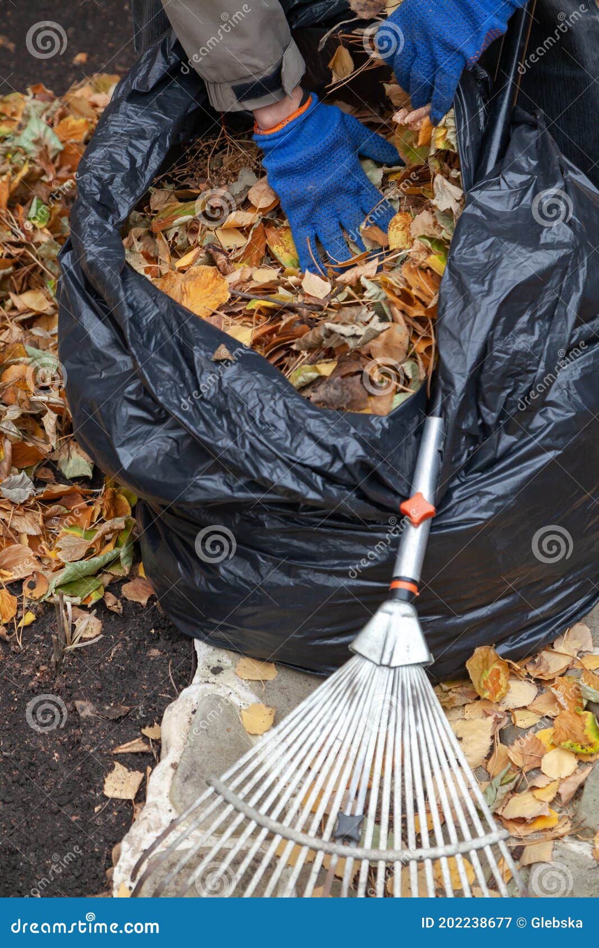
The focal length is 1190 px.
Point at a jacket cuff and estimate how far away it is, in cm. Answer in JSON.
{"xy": [259, 85], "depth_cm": 149.8}
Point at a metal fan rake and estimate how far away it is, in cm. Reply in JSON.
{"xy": [350, 776], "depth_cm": 130.7}
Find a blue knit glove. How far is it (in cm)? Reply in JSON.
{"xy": [325, 178], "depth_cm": 153.9}
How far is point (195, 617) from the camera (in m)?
1.518
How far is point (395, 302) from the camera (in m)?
1.416
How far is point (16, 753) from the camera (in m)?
1.481
